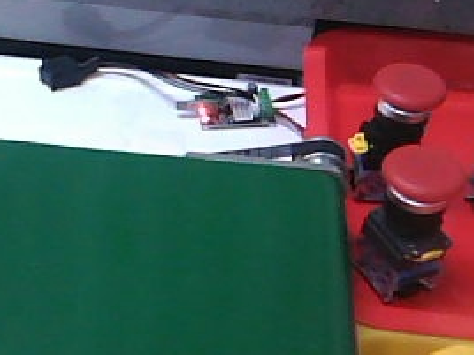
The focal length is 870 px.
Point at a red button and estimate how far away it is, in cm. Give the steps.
Pixel: (409, 87)
Edges: (375, 88), (444, 88)
Size in pixels = 444 - 375 = 69 px
Real size ≈ 3.5 cm
Distance from the camera = focal length × real size / size in pixels = 870 × 3.5 / 69 = 44.1 cm
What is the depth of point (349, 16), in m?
0.55
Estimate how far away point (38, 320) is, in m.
0.34
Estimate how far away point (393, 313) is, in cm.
40.5
